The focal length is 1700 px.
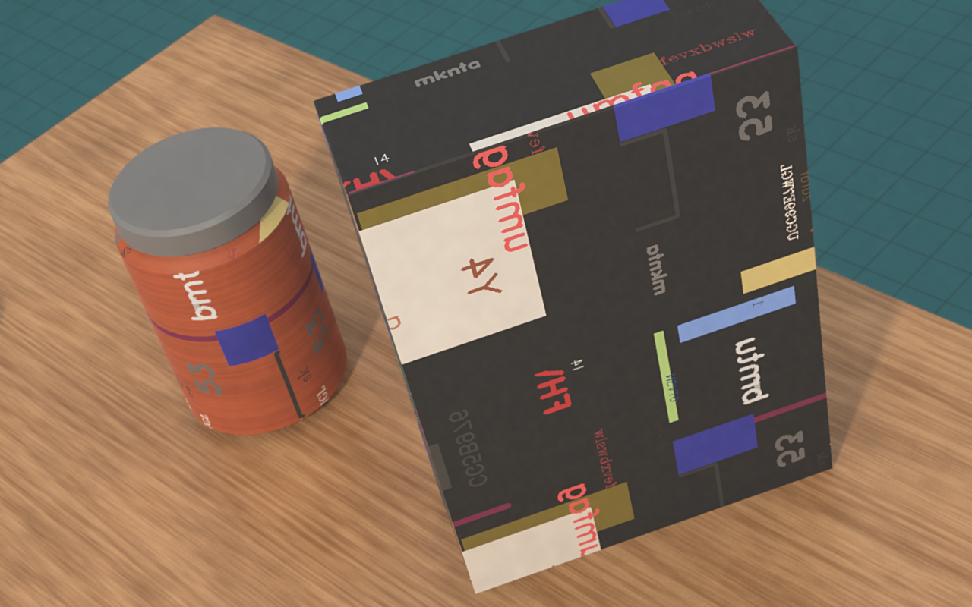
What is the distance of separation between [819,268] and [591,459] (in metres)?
0.19

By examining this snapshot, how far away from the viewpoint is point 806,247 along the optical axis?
0.63 metres

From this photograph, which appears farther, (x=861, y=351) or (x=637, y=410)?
(x=861, y=351)

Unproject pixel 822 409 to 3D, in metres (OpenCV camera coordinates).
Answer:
(0.136, 0.043, 0.688)

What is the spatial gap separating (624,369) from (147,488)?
258 mm

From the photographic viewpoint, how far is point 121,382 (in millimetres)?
840

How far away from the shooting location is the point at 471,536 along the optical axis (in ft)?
2.23

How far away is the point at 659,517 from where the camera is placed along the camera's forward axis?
27.66 inches

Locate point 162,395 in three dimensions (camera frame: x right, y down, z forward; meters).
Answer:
(-0.158, 0.045, 0.827)

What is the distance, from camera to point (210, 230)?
71.0 centimetres

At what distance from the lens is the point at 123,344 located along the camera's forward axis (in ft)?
2.82

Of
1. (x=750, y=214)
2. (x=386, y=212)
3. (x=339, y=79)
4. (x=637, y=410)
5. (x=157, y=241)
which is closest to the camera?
(x=386, y=212)

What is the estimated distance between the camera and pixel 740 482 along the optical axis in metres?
0.70

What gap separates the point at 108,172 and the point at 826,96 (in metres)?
1.54

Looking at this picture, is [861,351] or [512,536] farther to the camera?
[861,351]

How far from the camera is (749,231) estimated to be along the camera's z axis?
61.6 centimetres

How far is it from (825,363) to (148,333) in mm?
340
